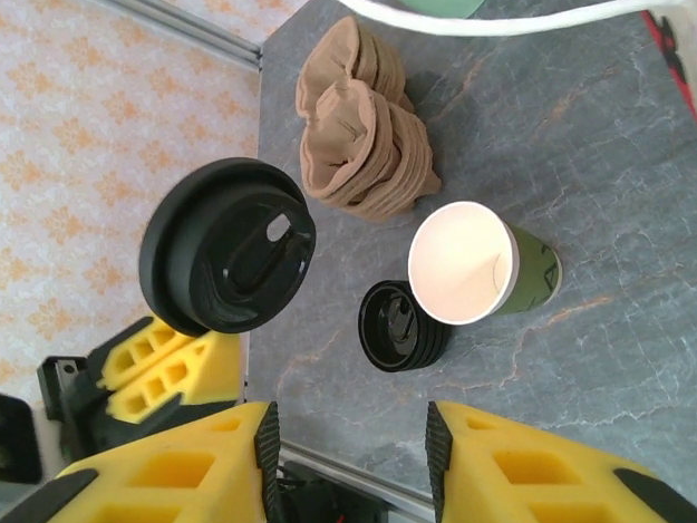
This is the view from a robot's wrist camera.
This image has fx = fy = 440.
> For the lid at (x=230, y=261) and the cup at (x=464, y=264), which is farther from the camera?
The cup.
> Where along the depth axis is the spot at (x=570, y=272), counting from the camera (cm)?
35.6 cm.
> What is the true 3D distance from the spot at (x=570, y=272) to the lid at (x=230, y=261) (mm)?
287 mm.
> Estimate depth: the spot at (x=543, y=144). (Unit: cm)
38.4 cm.
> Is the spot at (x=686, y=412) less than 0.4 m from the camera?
Yep.
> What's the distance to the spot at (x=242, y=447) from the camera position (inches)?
2.7 in.
